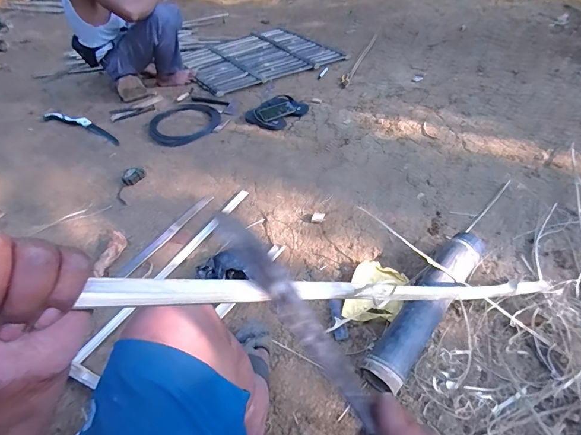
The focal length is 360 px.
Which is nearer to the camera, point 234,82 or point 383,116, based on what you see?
point 383,116

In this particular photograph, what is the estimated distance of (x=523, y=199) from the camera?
111.4cm

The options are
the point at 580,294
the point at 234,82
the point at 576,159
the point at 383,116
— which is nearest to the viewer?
the point at 580,294

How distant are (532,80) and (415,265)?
1412 mm

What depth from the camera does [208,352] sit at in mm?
452

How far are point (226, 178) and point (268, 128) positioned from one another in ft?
1.204

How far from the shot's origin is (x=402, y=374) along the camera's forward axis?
758mm

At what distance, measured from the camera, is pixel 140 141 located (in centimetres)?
164.7

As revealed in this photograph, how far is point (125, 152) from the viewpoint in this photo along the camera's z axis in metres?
1.606

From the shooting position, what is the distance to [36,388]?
230 mm

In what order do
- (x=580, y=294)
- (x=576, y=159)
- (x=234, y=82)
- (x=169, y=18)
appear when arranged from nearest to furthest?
(x=580, y=294)
(x=576, y=159)
(x=169, y=18)
(x=234, y=82)

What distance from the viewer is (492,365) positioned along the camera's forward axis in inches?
31.38

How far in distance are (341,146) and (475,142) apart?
0.549 meters

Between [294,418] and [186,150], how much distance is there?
47.27 inches

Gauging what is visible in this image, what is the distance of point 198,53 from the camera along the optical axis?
7.931 feet

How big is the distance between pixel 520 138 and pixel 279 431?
4.558 feet

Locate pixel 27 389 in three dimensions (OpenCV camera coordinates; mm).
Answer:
(-155, 102, 224)

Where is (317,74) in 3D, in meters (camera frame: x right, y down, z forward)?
(0.160, -0.833, 2.068)

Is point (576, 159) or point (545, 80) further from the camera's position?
point (545, 80)

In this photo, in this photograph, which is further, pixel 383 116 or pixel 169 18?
pixel 169 18

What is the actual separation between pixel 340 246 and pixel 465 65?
150.6 centimetres

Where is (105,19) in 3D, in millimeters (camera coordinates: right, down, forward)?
(-853, -925, 1734)

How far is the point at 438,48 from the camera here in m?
2.207
